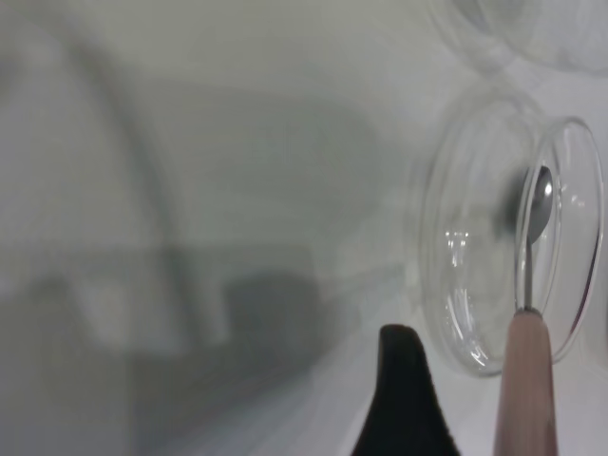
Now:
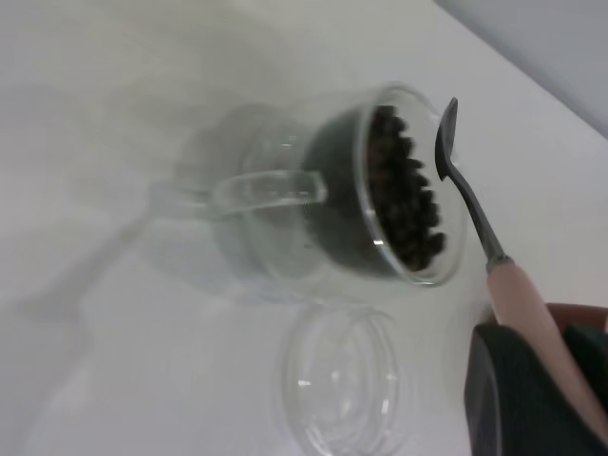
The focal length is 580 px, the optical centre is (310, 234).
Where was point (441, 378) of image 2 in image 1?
[576, 287]
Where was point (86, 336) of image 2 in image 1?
out of view
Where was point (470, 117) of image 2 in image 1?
out of view
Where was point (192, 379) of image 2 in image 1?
[304, 116]
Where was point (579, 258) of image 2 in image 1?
out of view
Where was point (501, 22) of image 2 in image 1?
out of view
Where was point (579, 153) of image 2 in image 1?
out of view
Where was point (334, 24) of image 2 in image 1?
out of view
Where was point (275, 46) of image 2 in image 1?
out of view
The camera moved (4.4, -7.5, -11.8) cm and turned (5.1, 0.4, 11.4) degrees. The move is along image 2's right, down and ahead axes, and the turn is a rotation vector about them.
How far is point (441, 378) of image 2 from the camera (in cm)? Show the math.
Same point in image 1: (576, 287)
Lens distortion: small
Corrected for the turn = (576, 287) rotated by (-5.1, -0.4, -11.4) degrees = (584, 285)
Disparity in x = 584 - 441 = 143 px
Pixels from centre = 584 - 310 = 274 px
Depth = (focal length · move right - pixels from centre · move ahead) / disparity = (580 · 4.4 - 274 · (-11.8)) / 143 = (2552 - (-3233.2)) / 143 = 5785.2 / 143 = 40.5 cm
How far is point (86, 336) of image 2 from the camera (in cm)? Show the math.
Same point in image 1: out of view, so can't triangulate
Depth by eye ≈ 21.4 cm
